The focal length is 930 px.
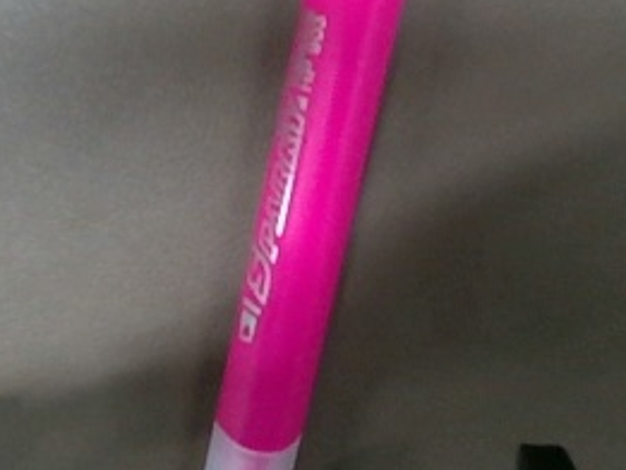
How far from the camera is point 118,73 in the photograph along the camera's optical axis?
5.93 inches

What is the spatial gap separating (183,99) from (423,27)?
4.2 centimetres

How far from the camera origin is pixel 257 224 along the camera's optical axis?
0.150 m

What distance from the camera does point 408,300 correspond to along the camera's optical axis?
0.167 meters

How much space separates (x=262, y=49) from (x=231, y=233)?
0.032 meters

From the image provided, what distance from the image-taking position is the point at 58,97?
151 mm

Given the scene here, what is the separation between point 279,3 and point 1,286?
0.068 metres

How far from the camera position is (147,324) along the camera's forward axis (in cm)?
16.5

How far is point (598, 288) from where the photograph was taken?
169mm

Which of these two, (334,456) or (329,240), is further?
(334,456)

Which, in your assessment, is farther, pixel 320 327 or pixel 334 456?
pixel 334 456

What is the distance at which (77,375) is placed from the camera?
16.7 centimetres

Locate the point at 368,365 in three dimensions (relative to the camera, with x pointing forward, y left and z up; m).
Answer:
(0.171, -0.010, -0.023)

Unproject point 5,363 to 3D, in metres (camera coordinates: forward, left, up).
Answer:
(0.165, 0.054, -0.022)

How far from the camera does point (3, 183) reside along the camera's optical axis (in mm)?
155

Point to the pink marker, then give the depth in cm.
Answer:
[296, 252], 14.6 cm

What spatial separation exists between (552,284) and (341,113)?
0.182ft
